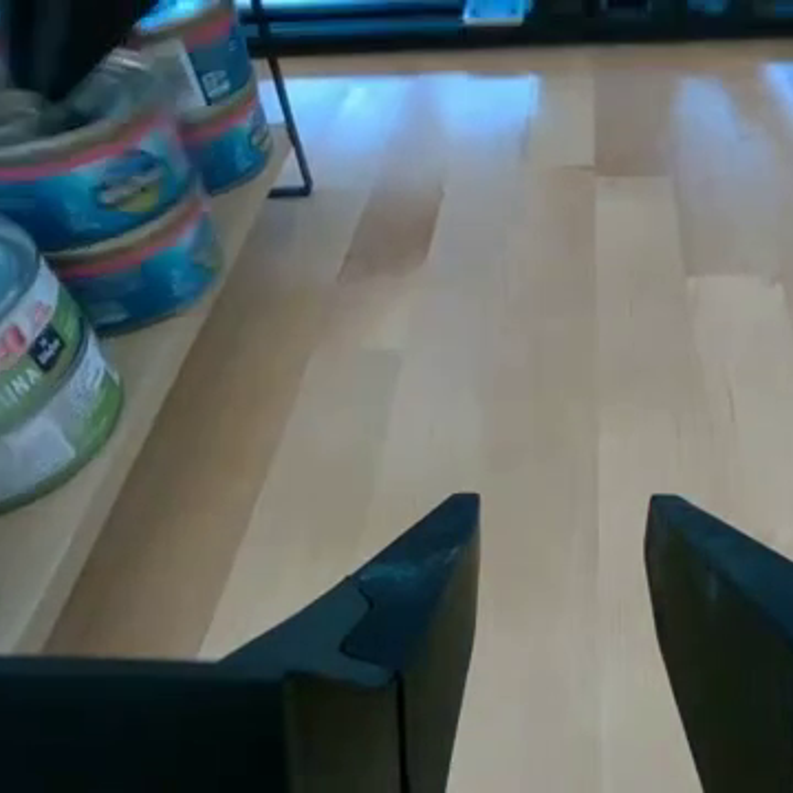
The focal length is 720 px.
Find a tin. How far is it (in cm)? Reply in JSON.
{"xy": [137, 276], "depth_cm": 27.9}
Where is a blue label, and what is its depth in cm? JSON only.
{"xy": [84, 205], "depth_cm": 25.4}
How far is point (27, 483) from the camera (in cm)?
23.6
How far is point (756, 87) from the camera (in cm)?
49.4
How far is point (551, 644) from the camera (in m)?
0.242
